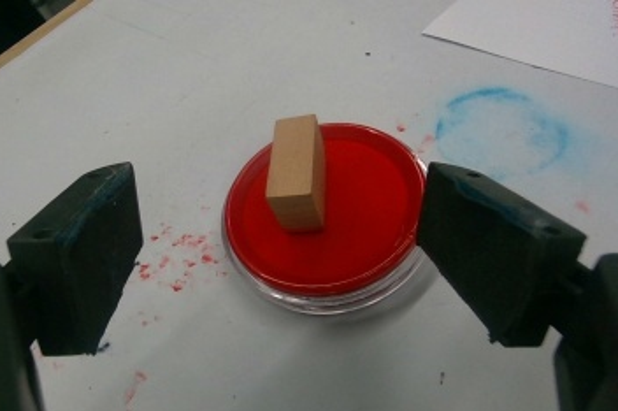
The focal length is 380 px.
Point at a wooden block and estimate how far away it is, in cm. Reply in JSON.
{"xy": [295, 173], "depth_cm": 12.3}
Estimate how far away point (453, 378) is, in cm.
11.1
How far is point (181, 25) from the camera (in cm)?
28.8
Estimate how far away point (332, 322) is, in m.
0.131
